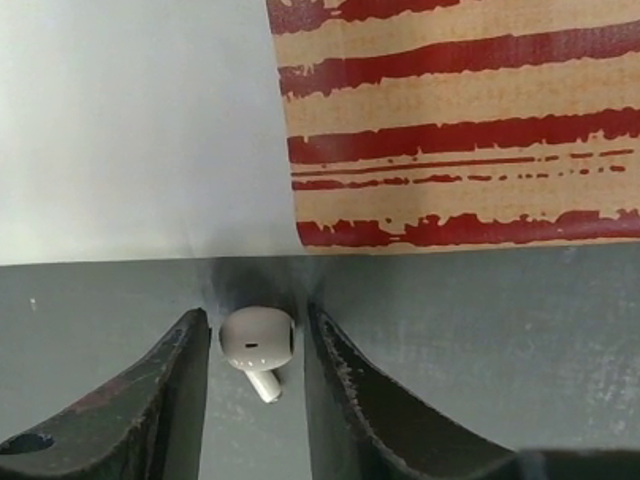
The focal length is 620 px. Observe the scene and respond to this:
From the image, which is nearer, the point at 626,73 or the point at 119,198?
the point at 626,73

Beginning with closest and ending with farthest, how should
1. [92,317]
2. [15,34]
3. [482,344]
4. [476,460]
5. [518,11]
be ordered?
[476,460], [518,11], [15,34], [482,344], [92,317]

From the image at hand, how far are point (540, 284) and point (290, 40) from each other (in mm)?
72

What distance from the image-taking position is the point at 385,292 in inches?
5.59

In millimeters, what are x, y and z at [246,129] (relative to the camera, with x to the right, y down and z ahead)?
(-14, -22, 120)

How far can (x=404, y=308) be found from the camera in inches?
5.64

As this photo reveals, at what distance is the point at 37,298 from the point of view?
16.6cm

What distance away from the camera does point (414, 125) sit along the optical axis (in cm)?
11.1

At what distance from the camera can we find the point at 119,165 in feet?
0.433

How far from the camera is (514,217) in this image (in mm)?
112

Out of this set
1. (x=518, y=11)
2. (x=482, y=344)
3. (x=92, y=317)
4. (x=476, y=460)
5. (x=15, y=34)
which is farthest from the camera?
(x=92, y=317)

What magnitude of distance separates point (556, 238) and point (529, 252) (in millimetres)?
18

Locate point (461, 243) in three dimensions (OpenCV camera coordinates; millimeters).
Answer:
(26, 1, 116)

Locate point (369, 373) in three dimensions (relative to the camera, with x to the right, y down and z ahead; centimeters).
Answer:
(0.8, 2.2, 10.3)

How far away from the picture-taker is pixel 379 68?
0.109m

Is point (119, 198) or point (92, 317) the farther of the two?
point (92, 317)

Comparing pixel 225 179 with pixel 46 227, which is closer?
pixel 225 179

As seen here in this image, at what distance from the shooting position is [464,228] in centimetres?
11.5

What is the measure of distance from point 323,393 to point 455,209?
0.040 meters

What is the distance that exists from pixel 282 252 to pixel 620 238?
0.062 meters

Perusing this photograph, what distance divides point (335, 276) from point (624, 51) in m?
0.072

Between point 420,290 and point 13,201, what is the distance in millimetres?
99

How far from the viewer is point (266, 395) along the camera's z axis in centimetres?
16.0
